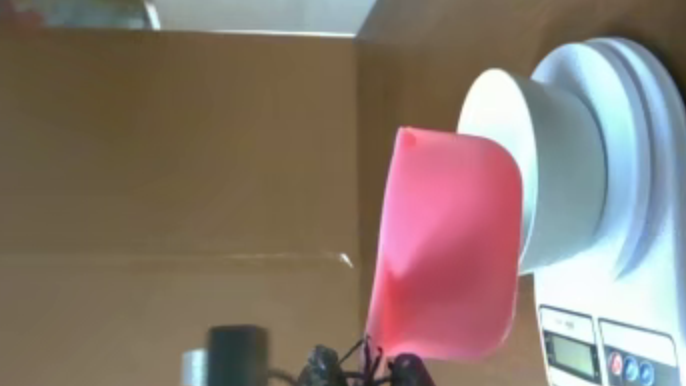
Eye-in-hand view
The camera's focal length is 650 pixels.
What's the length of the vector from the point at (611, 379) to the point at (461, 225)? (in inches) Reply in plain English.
From the point at (611, 379) to the point at (461, 225) it is 12.2 inches.

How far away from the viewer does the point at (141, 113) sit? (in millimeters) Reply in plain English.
The point at (141, 113) is at a depth of 1163 millimeters.

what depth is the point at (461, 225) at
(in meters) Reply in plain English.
The camera is separated from the point at (461, 225) by 0.108 meters.

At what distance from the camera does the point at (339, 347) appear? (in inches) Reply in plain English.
The distance from the camera to the point at (339, 347) is 45.5 inches.

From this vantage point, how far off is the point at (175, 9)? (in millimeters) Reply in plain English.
In camera coordinates, the point at (175, 9) has a depth of 1093 millimeters.

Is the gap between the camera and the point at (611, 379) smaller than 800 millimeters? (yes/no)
yes

